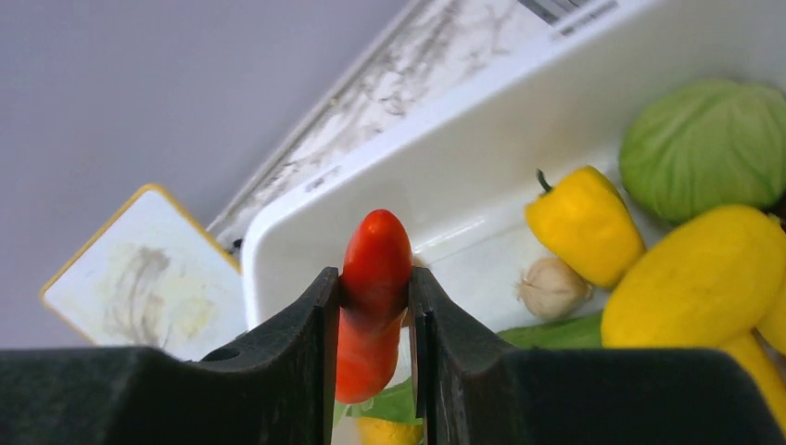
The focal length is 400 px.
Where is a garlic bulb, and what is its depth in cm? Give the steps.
Location: (555, 289)
Endpoints: (529, 270), (573, 310)
Size in pixels = sqrt((573 - 529)^2 + (310 - 270)^2) = 59 px
True size: about 4.4 cm
Distance = focal length * true size / size in pixels = 400 * 4.4 / 59 = 29.8 cm
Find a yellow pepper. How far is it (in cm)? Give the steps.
Location: (579, 222)
Endpoints: (553, 253), (613, 186)
Size in pixels = sqrt((613 - 553)^2 + (253 - 186)^2) = 90 px
True size: about 6.2 cm
Distance = focal length * true size / size in pixels = 400 * 6.2 / 90 = 27.6 cm
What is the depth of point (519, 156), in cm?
32.2
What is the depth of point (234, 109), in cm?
53.4
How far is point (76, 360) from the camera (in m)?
0.03
